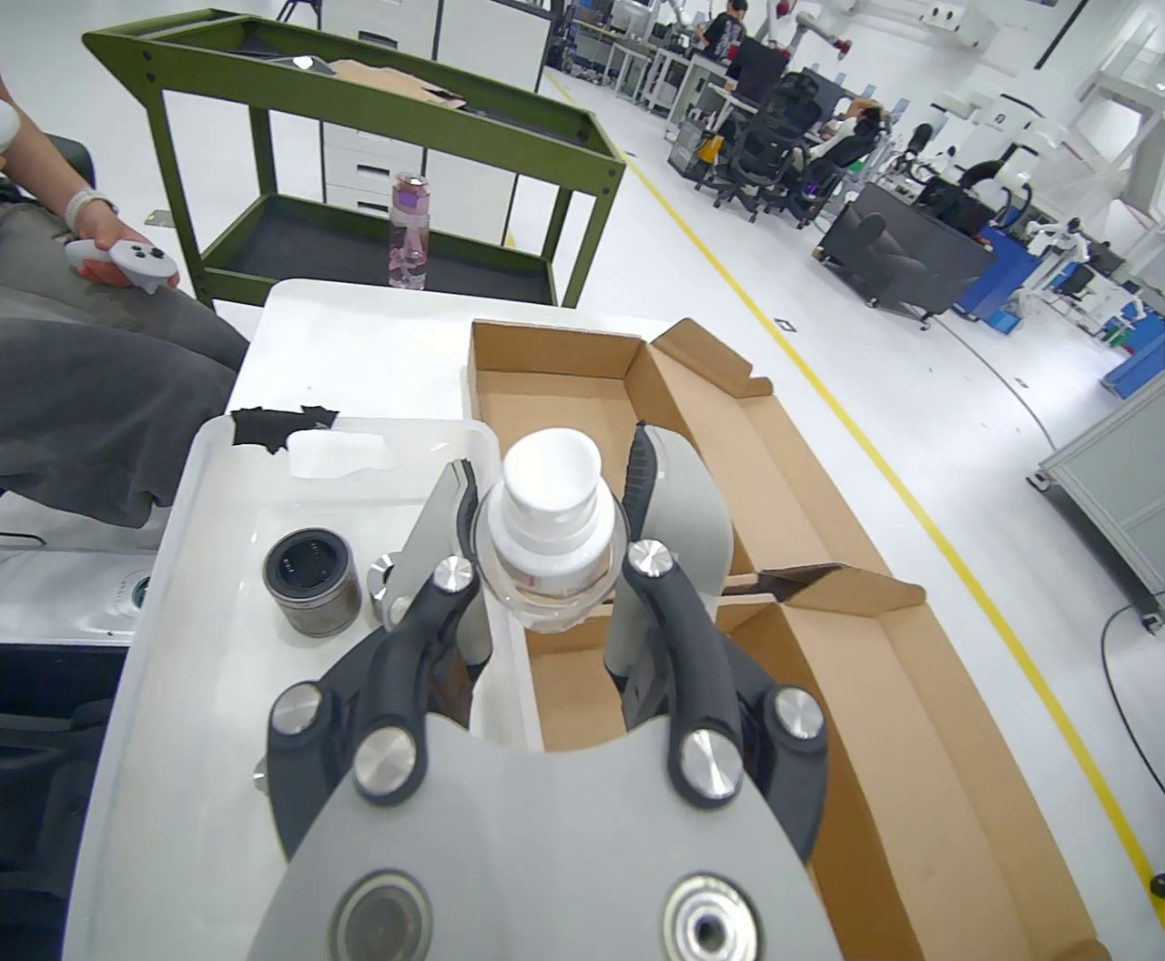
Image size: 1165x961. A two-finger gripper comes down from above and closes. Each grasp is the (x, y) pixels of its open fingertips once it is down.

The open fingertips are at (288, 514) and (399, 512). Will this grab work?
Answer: No

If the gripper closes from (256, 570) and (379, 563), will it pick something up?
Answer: Yes

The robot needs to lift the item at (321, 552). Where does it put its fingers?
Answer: [[257, 607], [369, 559]]

